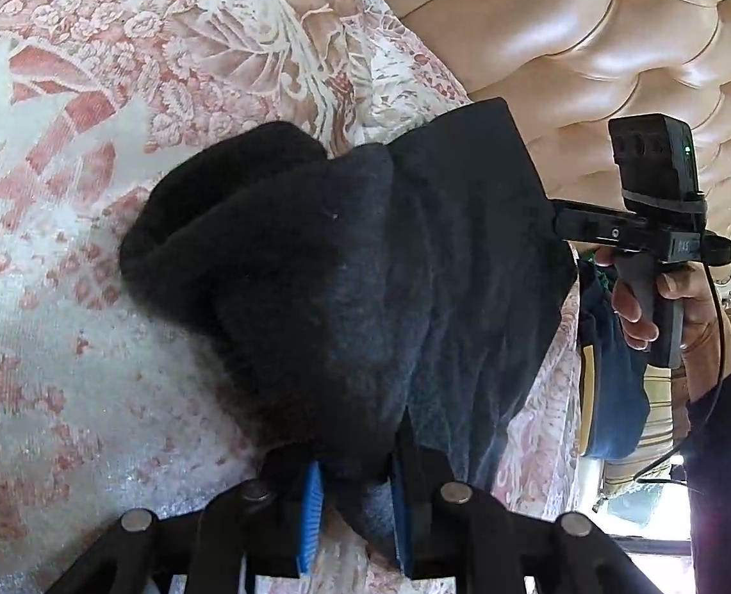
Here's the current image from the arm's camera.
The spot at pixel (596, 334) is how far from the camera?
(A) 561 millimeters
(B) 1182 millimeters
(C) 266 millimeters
A
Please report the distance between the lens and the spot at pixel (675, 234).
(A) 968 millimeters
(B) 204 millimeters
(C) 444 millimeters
B
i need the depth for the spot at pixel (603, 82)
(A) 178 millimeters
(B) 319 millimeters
B
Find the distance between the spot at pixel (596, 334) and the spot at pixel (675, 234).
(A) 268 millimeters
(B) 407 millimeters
B
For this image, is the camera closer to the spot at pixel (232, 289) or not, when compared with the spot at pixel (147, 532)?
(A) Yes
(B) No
B
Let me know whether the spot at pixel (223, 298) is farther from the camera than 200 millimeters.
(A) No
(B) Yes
A
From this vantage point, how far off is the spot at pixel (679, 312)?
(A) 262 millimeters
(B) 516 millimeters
A
